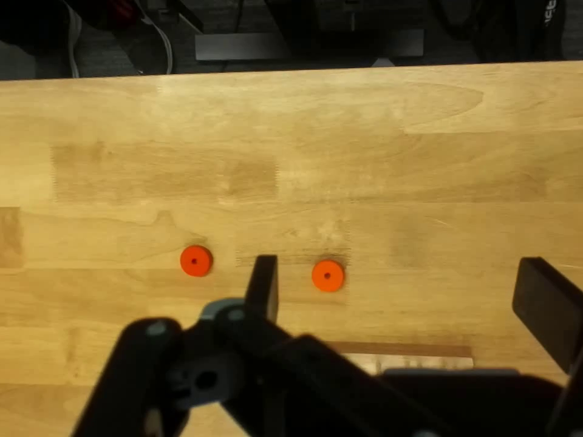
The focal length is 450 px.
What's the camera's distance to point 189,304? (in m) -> 0.545 meters
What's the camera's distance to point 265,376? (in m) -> 0.095 meters
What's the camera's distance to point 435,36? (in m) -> 1.203 meters
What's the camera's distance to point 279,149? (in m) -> 0.506 meters
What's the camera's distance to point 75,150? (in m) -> 0.538 meters
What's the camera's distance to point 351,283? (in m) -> 0.516 meters
